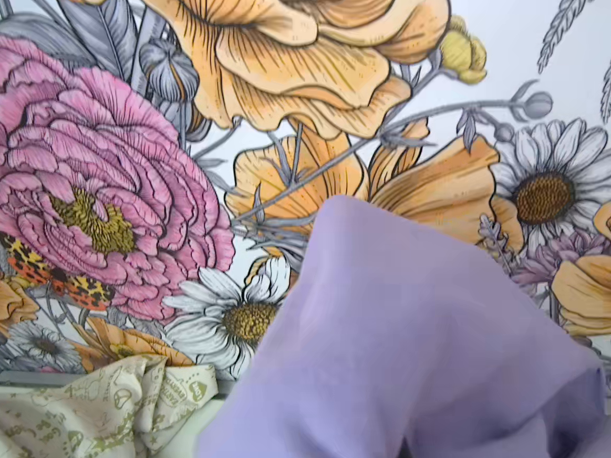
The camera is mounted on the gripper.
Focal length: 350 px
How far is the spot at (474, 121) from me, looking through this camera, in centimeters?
approx. 27.9 cm
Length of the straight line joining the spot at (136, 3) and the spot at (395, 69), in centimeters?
approx. 21.2 cm
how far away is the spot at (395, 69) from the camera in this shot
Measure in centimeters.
approx. 27.9 cm
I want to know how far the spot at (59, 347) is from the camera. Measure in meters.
approx. 0.716 m
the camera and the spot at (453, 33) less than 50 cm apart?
yep
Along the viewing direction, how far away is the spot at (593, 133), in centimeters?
approx. 25.1 cm
